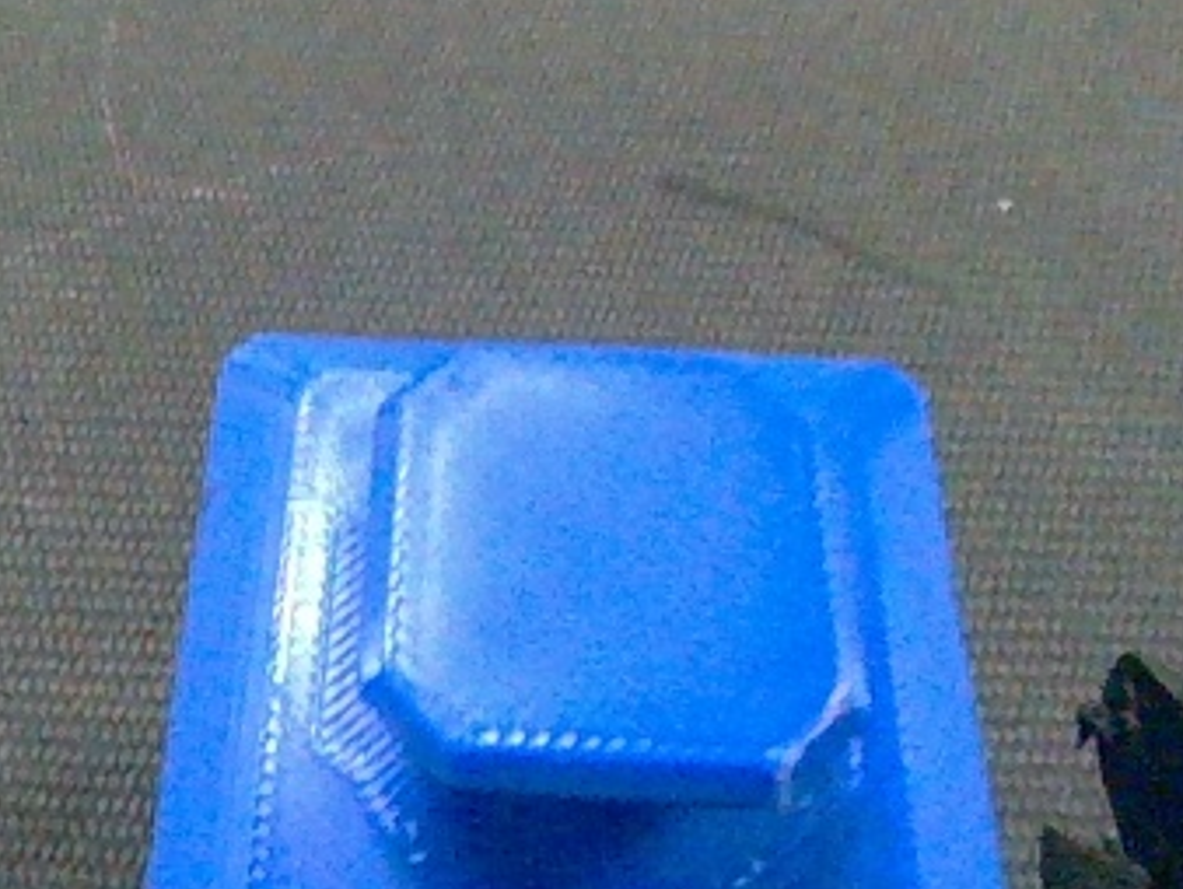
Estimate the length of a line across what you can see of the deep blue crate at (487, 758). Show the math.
Actual size ≈ 4.5 cm
Edge pixels: (164, 745), (986, 780)
Size in the image = √((986 − 164)² + (780 − 745)²) = 823 px
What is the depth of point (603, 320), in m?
0.178
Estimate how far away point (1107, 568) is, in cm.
15.9
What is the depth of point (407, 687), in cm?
6.3
